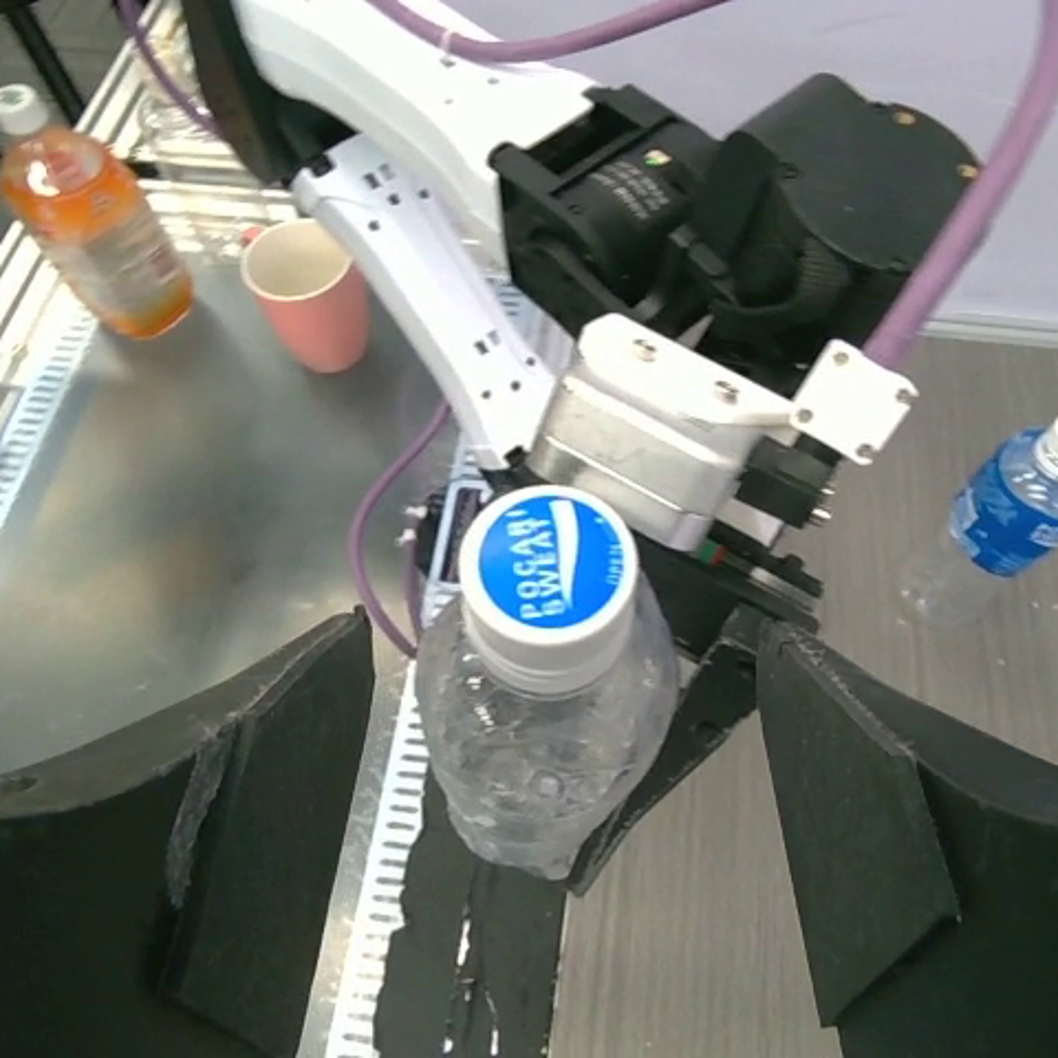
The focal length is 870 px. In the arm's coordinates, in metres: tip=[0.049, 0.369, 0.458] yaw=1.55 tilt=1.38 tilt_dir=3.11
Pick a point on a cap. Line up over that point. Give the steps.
Cap: at (549, 578)
Going straight down, the gripper lands at: (562, 632)
Offset right in the image: about -0.002 m
Offset up in the image: about 0.004 m
Image right, in the arm's axes = (cos(yaw), sin(yaw)) = (cos(1.55), sin(1.55)) = (0.021, 1.000)
Image up, in the arm's axes = (-sin(yaw), cos(yaw)) = (-1.000, 0.021)
Move = offset right * image right + offset up * image up = -0.002 * (0.021, 1.000) + 0.004 * (-1.000, 0.021) = (-0.004, -0.002) m
Target = tip + move = (0.049, 0.369) + (-0.004, -0.002) = (0.045, 0.367) m
Length of the move = sqrt((-0.004)^2 + (-0.002)^2) = 0.004 m
Lined up to begin with (within 0.02 m)? 0.004 < 0.02, so yes
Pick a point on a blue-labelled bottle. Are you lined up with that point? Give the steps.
Blue-labelled bottle: at (1017, 514)
Going straight down, the gripper lands at: (562, 632)
Offset right in the image: about 0.249 m
Offset up in the image: about 0.180 m
Image right, in the arm's axes = (cos(yaw), sin(yaw)) = (cos(1.55), sin(1.55)) = (0.021, 1.000)
Image up, in the arm's axes = (-sin(yaw), cos(yaw)) = (-1.000, 0.021)
Move = offset right * image right + offset up * image up = 0.249 * (0.021, 1.000) + 0.180 * (-1.000, 0.021) = (-0.175, 0.253) m
Target = tip + move = (0.049, 0.369) + (-0.175, 0.253) = (-0.126, 0.622) m
Length of the move = sqrt((-0.175)^2 + 0.253^2) = 0.308 m
Lined up (within 0.02 m)? 0.308 >= 0.02, so no
